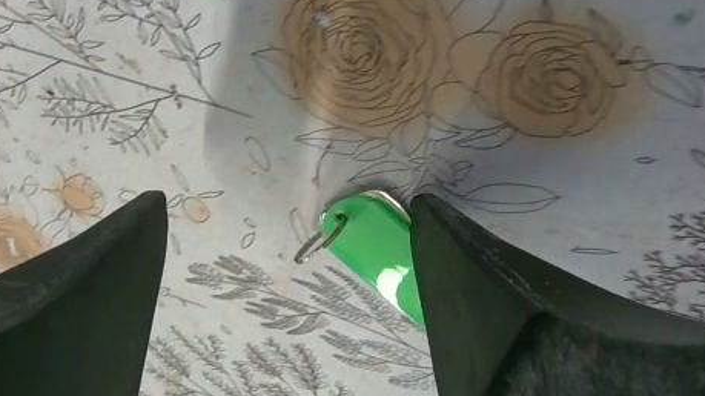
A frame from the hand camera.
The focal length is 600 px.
Query: How long is a straight line from the fingertips to the green tag (m)? A rough figure will do.
Result: Distance is 0.03 meters.
